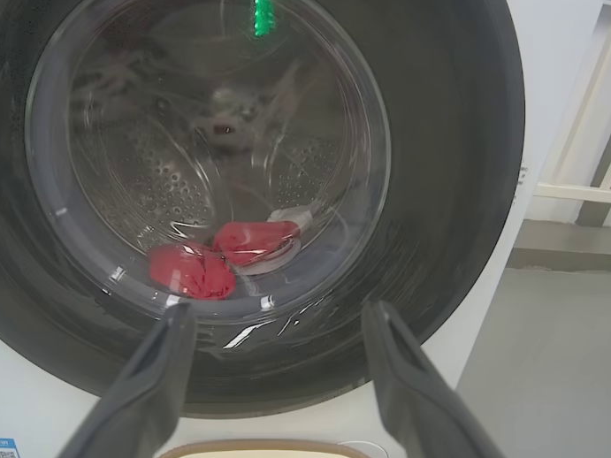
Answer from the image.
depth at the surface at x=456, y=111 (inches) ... 13
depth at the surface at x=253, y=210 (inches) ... 18
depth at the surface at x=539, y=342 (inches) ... 38
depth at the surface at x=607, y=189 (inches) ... 60
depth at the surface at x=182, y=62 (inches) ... 14
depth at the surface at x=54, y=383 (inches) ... 17
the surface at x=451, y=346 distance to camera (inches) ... 19
